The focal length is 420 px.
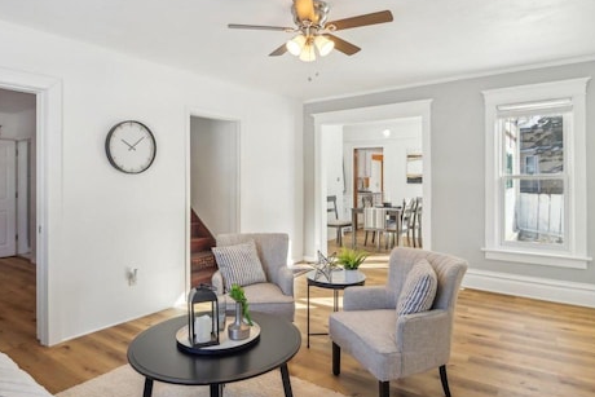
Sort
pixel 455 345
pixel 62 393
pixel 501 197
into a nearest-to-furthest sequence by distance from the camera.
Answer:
pixel 62 393 → pixel 455 345 → pixel 501 197

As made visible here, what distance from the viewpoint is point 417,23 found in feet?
10.6

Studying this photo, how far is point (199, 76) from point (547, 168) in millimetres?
4022

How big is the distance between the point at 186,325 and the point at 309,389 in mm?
897

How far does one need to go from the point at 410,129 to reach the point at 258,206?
18.5 ft

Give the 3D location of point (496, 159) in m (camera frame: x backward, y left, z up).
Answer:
(-4.91, -2.28, 0.46)

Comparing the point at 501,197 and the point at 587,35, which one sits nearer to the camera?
the point at 587,35

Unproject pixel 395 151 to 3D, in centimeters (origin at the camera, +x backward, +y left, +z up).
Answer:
(-1027, -237, 115)

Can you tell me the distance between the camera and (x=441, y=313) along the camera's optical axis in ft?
8.37

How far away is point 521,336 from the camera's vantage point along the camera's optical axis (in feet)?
12.1

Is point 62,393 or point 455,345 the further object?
point 455,345

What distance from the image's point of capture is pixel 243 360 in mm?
2137

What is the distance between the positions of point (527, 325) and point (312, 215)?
3.28 m

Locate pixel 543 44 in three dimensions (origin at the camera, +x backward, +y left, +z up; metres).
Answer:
(-3.88, -2.27, 1.43)

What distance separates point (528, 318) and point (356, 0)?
335 cm

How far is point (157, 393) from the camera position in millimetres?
2719

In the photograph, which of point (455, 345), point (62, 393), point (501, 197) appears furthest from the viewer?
point (501, 197)

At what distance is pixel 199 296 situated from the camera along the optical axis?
223cm

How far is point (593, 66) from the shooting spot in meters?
4.30

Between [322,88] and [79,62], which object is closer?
[79,62]

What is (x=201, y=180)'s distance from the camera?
19.8 ft

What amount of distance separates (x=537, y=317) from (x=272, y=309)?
2.66 m

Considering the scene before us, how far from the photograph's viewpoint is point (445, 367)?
110 inches
